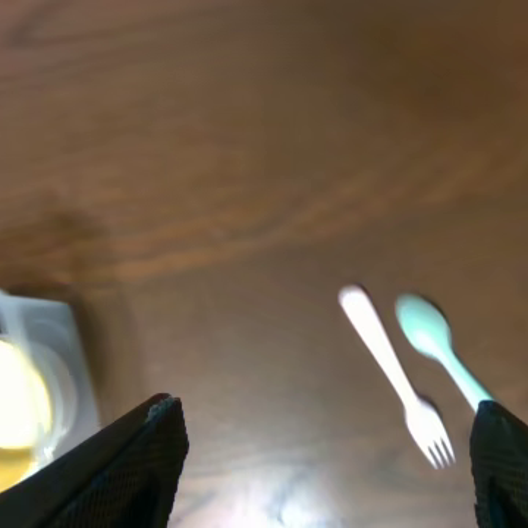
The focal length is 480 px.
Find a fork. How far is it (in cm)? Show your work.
Pixel: (424, 424)
Endpoints: (349, 286), (447, 465)
Span in the image = √((447 − 349)² + (465 − 286)²) = 204 px
Real span ≈ 16.4 cm
Distance from the camera = focal length × real span ÷ span in the image = 480 × 16.4 ÷ 204 = 38.6 cm
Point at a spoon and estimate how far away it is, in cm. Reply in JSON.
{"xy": [424, 327], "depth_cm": 38.3}
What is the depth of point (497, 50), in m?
0.401
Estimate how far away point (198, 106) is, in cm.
40.8
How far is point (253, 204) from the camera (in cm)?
40.2
